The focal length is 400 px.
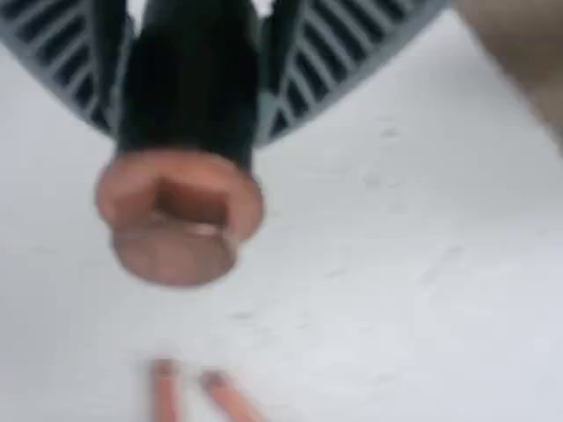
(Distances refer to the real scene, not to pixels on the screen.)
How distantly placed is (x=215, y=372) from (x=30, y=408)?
113mm

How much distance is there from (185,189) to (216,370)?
6.40 inches

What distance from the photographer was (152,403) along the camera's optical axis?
22.4 cm

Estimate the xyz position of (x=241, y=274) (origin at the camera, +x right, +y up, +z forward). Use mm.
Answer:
(-22, -45, 256)

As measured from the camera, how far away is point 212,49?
4.45 inches

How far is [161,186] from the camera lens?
0.099 meters

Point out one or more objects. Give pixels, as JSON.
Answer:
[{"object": "bolt", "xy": [180, 212]}, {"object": "black sleeve", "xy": [189, 61]}]

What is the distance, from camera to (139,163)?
0.321 feet

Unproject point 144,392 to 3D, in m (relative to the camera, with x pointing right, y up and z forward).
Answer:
(-0.075, -0.107, 0.228)

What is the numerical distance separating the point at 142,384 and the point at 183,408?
2.9cm

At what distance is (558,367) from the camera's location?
0.202m

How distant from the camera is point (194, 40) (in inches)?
4.46

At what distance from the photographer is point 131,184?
0.099 m

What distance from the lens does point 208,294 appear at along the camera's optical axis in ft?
0.831
